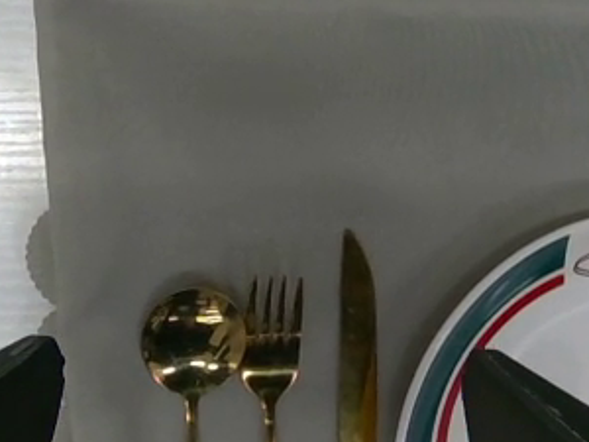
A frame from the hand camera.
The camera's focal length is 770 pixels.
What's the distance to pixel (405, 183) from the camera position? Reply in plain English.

Seen from the camera, pixel (405, 183) lies at a depth of 305 mm.

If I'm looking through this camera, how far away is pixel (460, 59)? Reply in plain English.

The distance between the lens and pixel (460, 59) is 295 mm.

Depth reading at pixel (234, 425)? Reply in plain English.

The camera sees pixel (234, 425) at a depth of 305 mm.

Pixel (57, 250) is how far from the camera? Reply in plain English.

The depth of pixel (57, 250) is 269 mm.

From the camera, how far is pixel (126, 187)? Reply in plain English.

The distance between the camera and pixel (126, 187) comes out to 276 mm.

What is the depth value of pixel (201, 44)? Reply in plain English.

The distance between the lens and pixel (201, 44) is 269 mm.

